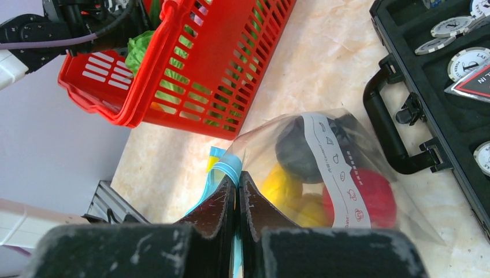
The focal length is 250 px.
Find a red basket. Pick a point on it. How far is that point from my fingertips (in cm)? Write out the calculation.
Where the fingertips would meet: at (238, 175), depth ≈ 14.9 cm
Red basket: at (191, 90), depth ≈ 35.9 cm
Ahead = object depth - fingertip depth = 35.9 - 14.9 = 21.0 cm
Right of the fingertips ≈ -7.3 cm
Down from the fingertips ≈ -9.3 cm
Straight-line distance = √(ahead² + right² + down²) = √(21.0² + (-7.3)² + (-9.3)²) = 24.1 cm
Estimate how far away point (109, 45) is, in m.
0.404
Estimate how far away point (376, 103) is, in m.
0.340
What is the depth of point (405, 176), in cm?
31.8
